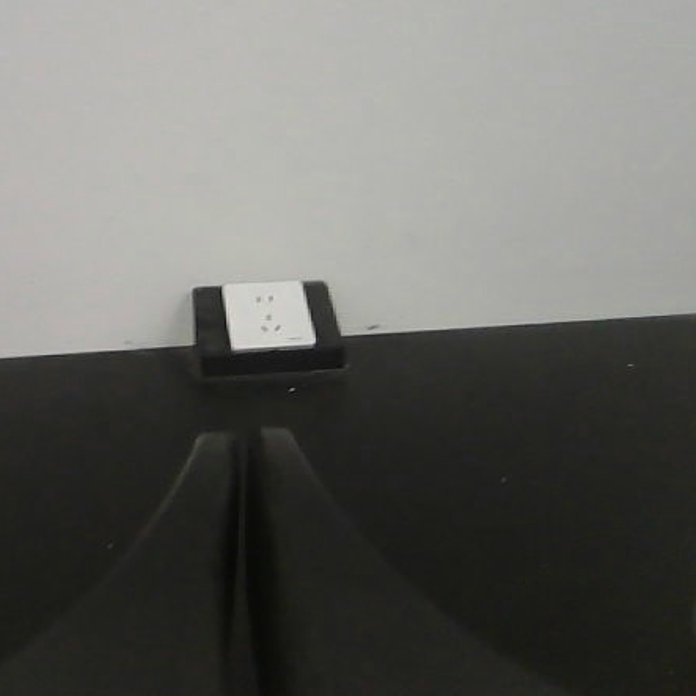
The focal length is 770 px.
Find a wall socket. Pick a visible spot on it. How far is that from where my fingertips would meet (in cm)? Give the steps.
Where the fingertips would meet: at (244, 482), depth ≈ 12.0 cm
Wall socket: at (269, 316), depth ≈ 79.0 cm
Ahead = object depth - fingertip depth = 79.0 - 12.0 = 67.0 cm
Right of the fingertips ≈ 2.7 cm
Down from the fingertips ≈ -0.3 cm
Straight-line distance = √(ahead² + right² + down²) = √(67.0² + 2.7² + (-0.3)²) = 67.1 cm
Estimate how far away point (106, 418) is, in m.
0.68
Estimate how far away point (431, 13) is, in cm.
77.2
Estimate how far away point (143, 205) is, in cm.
79.2
